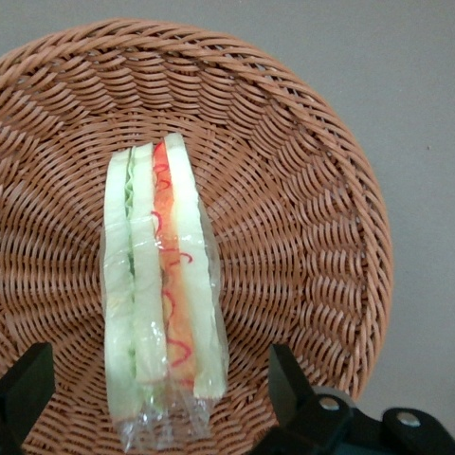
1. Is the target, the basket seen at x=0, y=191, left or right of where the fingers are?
left
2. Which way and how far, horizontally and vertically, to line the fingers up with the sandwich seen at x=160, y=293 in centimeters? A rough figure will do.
0cm left, 3cm up
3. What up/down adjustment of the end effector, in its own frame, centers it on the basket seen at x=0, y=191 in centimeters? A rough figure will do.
7cm up
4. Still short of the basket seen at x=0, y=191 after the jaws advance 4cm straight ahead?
yep
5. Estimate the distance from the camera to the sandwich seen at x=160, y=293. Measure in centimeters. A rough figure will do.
16cm
